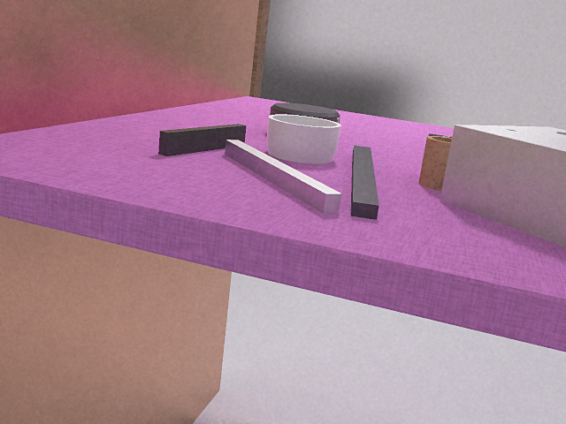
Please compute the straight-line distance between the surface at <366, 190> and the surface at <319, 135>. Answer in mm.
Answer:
Approx. 133 mm.
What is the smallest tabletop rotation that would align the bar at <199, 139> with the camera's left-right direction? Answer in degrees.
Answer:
Approx. 57 deg.
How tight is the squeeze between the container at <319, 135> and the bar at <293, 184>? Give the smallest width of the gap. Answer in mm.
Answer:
Approx. 34 mm.
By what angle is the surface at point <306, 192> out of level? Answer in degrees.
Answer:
Approx. 90 deg.
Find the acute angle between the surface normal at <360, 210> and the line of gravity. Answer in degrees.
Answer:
Approx. 90 deg.
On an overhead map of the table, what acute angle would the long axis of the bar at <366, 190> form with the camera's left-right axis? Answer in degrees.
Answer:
Approx. 83 deg.
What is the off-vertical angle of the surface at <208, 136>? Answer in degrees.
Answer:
Approx. 0 deg.
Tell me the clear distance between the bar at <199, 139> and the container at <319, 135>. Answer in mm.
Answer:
Approx. 26 mm.
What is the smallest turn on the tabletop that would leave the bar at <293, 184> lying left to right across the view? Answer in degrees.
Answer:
Approx. 63 deg.
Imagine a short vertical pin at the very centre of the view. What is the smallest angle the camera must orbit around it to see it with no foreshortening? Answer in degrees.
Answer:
Approx. 16 deg.
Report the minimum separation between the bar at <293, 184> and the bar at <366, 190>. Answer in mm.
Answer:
Approx. 8 mm.
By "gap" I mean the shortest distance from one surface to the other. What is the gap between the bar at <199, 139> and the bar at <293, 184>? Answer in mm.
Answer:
Approx. 19 mm.
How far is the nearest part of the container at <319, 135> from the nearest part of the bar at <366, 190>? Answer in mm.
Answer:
Approx. 18 mm.
